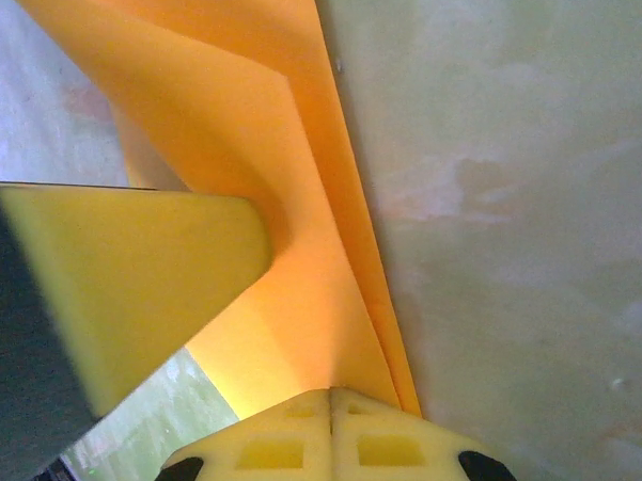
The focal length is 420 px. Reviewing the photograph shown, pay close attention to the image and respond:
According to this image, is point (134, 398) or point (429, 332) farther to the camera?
point (134, 398)

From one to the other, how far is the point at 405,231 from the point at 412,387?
0.030 meters

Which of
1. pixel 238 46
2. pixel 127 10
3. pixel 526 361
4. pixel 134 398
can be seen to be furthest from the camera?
pixel 134 398

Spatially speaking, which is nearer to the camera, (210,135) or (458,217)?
(458,217)

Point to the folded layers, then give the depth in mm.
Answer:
(288, 204), 82 mm

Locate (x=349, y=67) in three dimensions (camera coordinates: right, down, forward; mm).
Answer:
(5, -30, 72)

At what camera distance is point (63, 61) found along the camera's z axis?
0.516 feet

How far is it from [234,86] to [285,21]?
0.056 feet

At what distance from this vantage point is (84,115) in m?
0.155

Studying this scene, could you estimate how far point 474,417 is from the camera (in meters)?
0.070

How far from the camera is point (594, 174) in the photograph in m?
0.051

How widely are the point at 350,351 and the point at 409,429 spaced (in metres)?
0.018

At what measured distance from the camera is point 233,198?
0.077m

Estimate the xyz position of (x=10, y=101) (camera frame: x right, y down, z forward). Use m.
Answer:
(-0.163, -0.073, 0.218)

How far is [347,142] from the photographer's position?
74mm

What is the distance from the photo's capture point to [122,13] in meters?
0.108

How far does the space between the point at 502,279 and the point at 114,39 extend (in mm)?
114

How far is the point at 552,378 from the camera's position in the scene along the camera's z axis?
0.060m
